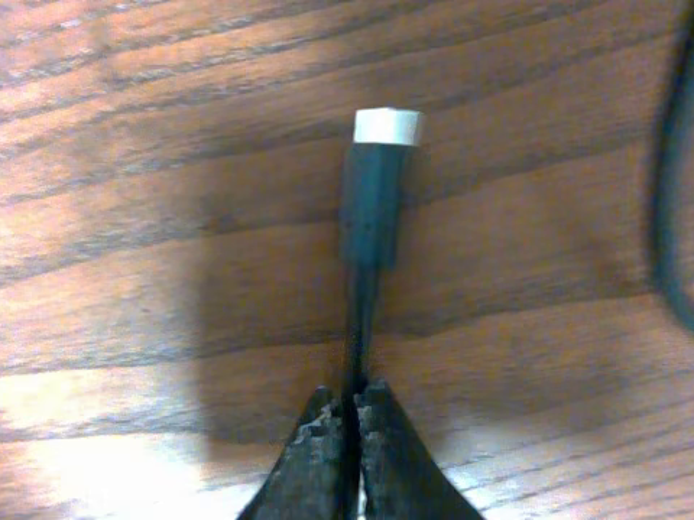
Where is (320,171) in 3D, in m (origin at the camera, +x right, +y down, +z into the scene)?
(-0.005, -0.017, 0.090)

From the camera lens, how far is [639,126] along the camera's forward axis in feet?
0.291

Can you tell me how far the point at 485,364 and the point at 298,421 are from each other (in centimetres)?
3.9

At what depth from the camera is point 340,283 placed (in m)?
0.092

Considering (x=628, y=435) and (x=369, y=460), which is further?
(x=628, y=435)

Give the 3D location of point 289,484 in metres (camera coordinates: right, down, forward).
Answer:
(-0.008, 0.032, 0.066)

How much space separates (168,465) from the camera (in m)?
0.096

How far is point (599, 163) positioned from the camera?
90 mm

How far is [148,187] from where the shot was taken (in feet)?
0.298

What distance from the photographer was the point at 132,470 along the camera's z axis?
9.6cm

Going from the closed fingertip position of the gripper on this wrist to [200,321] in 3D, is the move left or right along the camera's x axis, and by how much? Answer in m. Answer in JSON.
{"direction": "left", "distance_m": 0.027}

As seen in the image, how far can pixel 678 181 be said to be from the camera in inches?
3.53

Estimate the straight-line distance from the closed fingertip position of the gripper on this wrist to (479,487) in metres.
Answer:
0.032

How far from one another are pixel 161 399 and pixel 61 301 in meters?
0.028

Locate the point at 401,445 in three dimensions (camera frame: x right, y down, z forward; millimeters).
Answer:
(8, 28, 70)

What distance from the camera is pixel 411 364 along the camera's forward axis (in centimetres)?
9.4

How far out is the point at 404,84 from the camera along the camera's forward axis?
8.8 cm

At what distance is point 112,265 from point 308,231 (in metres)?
0.040

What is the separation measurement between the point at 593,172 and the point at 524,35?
29mm

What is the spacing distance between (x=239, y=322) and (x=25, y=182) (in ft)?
0.166

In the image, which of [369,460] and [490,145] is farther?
[490,145]

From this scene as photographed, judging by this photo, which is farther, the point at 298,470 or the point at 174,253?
the point at 174,253

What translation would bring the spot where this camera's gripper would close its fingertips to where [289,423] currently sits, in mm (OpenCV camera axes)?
(-9, -1, 0)
